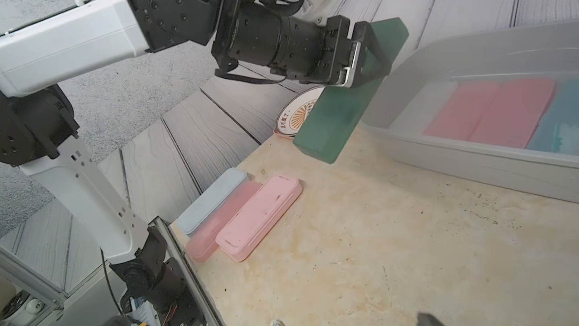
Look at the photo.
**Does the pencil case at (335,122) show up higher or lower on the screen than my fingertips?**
In the image, the pencil case at (335,122) appears higher than the fingertips.

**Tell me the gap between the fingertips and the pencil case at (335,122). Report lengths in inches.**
I estimate 12.3 inches.

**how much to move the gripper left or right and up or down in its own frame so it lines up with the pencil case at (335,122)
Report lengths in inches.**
Shift 3.1 inches right and 2.0 inches down.

